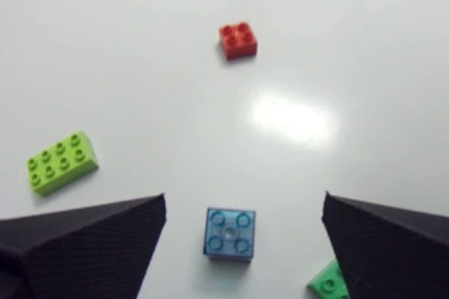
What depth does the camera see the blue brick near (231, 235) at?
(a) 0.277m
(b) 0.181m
(b)
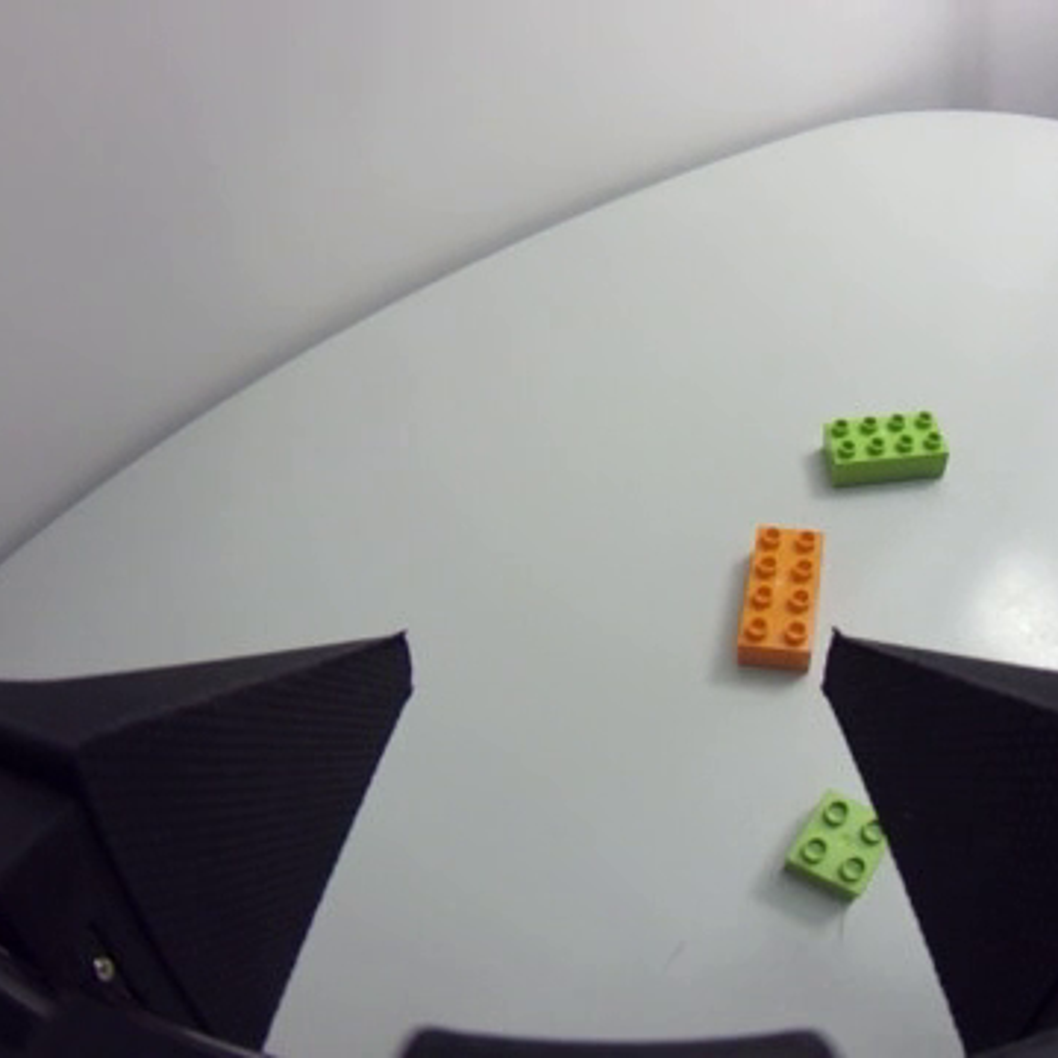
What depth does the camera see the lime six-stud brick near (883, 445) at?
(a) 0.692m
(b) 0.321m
(b)
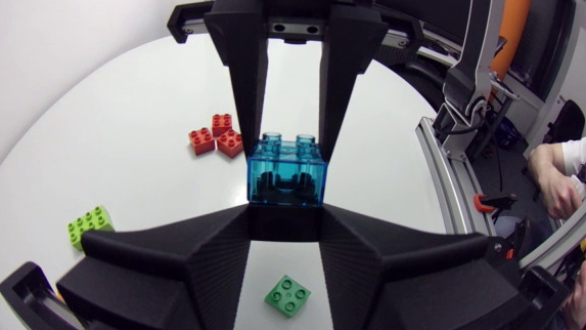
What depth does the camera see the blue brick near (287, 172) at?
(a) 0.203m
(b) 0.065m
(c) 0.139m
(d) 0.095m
(d)
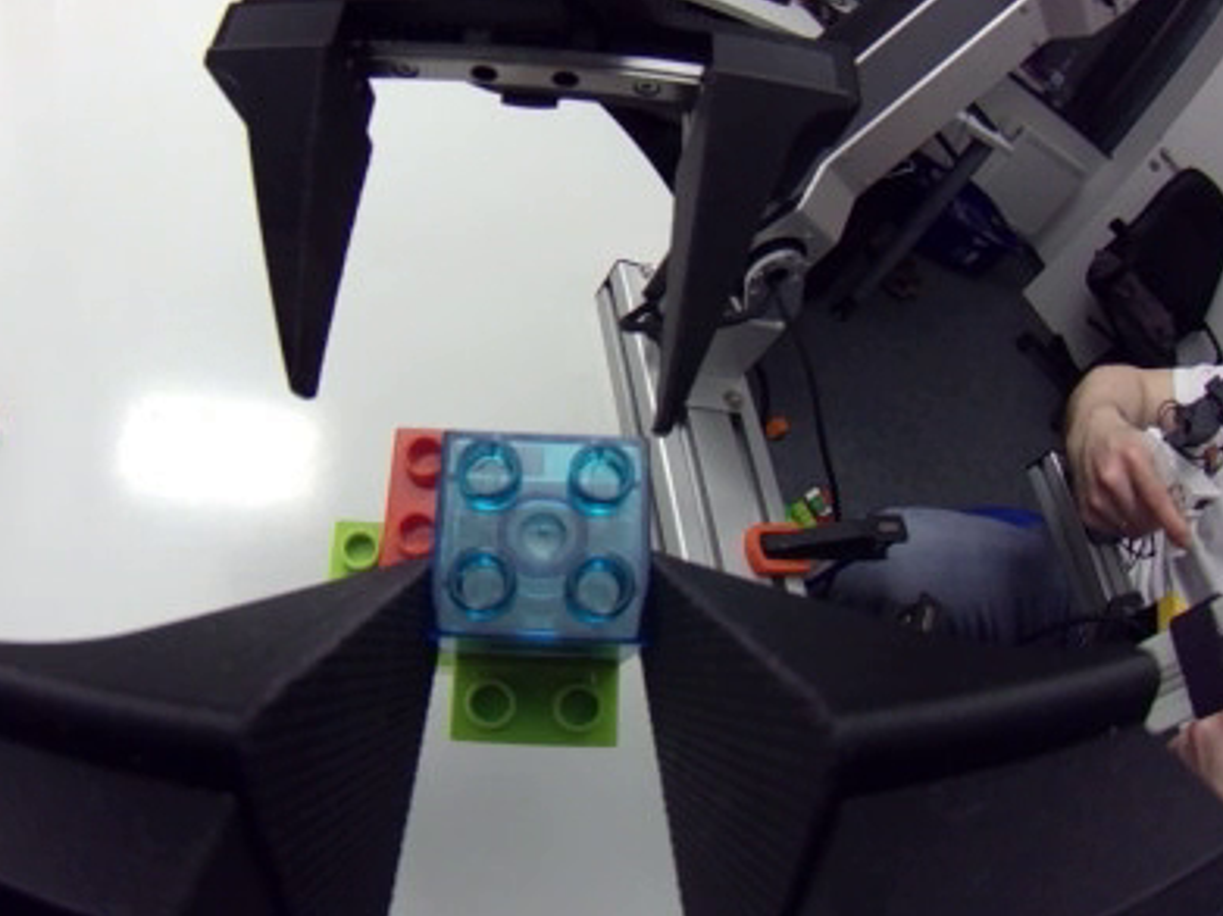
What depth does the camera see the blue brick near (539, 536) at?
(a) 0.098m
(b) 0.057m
(a)
